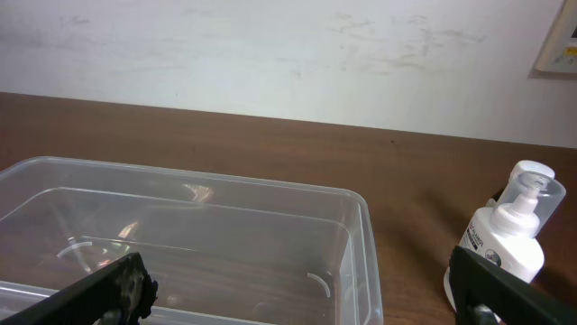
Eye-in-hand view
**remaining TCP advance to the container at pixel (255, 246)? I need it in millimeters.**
166 mm

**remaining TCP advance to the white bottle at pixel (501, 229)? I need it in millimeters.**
109 mm

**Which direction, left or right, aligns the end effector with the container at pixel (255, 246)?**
Left

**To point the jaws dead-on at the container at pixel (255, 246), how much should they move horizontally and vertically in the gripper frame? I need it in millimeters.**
32 mm to the left, 134 mm down

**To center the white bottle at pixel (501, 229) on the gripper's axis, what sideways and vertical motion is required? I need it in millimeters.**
164 mm to the right, 68 mm down

